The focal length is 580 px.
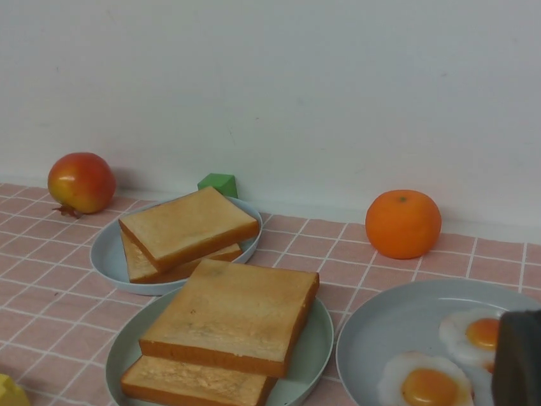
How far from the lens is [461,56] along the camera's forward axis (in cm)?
54.8

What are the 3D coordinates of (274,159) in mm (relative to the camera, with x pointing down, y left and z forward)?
(-53, -5, 697)

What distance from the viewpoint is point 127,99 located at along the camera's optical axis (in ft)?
2.443

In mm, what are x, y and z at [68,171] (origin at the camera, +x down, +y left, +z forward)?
(-38, 247, 730)

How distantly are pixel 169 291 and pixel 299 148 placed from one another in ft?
0.740

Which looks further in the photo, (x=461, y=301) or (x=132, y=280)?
(x=132, y=280)

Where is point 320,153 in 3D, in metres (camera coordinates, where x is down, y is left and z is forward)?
(-0.057, -0.058, 0.667)

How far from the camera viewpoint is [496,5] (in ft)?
1.682

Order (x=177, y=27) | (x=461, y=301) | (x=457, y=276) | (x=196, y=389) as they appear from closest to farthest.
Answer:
(x=196, y=389) < (x=461, y=301) < (x=457, y=276) < (x=177, y=27)

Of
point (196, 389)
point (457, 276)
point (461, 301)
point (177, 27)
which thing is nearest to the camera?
point (196, 389)

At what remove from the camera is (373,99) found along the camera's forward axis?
60.6 centimetres

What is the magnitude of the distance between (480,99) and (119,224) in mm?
426

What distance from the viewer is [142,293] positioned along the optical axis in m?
0.582

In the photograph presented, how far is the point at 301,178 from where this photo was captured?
696 millimetres

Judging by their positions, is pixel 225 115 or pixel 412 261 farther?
pixel 225 115

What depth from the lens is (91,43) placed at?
723 millimetres

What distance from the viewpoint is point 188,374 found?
0.455 m

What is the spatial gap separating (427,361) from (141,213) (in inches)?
14.10

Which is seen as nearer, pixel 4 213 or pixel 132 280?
pixel 132 280

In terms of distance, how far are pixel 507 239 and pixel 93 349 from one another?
0.420 meters

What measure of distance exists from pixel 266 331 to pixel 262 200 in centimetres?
30.4

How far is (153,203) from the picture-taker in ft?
2.436

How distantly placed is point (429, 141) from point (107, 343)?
375 mm
